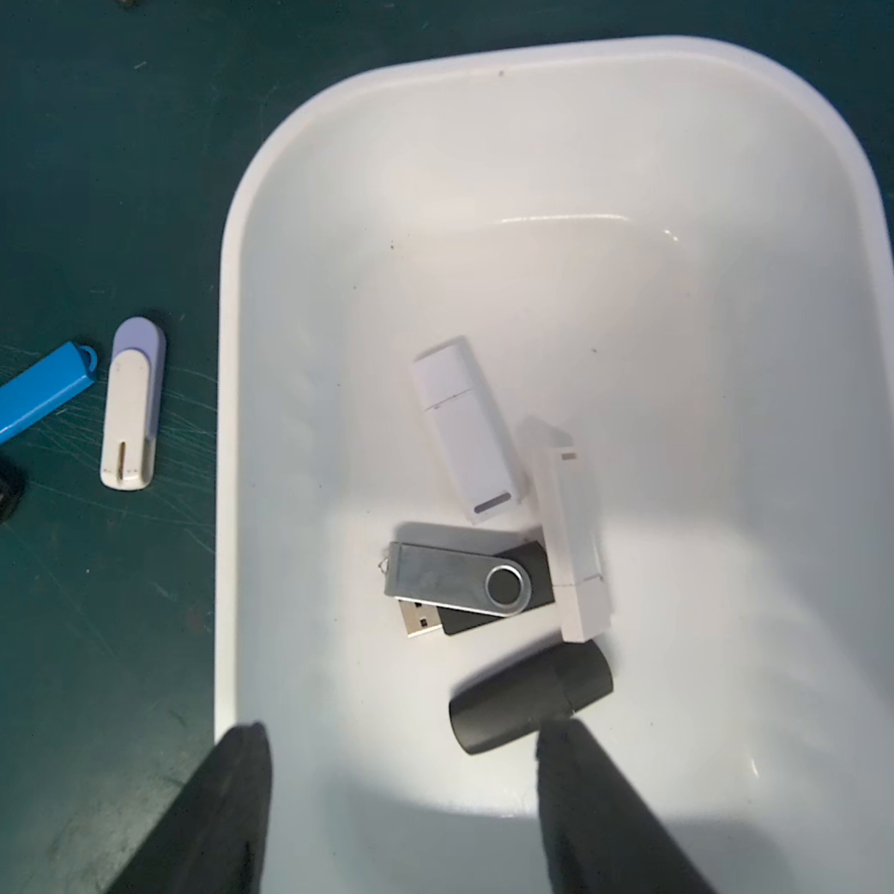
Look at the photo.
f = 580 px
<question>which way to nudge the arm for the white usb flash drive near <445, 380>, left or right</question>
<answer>Right.</answer>
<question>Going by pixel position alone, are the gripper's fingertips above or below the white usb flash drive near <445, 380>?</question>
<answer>Below.</answer>
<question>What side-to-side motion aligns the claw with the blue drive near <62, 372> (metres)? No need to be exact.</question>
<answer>0.13 metres to the left.</answer>
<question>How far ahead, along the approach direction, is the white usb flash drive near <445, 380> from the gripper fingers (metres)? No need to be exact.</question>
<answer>0.14 metres.</answer>
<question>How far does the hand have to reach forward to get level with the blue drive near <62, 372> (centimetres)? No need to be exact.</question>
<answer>15 centimetres.</answer>
